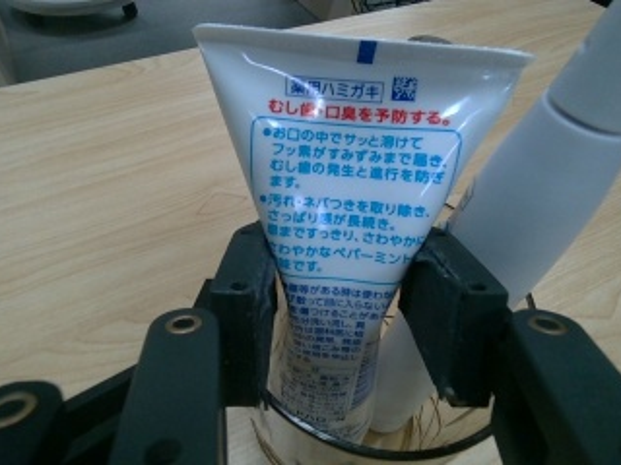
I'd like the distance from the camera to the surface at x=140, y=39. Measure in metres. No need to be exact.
1.44 metres
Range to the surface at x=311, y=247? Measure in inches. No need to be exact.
3 inches
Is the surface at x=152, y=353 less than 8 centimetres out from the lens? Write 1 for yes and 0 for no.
1
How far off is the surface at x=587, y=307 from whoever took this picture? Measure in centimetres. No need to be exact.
23 centimetres
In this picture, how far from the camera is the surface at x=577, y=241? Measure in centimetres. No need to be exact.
26 centimetres
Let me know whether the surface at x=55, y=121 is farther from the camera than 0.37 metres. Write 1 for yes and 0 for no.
0
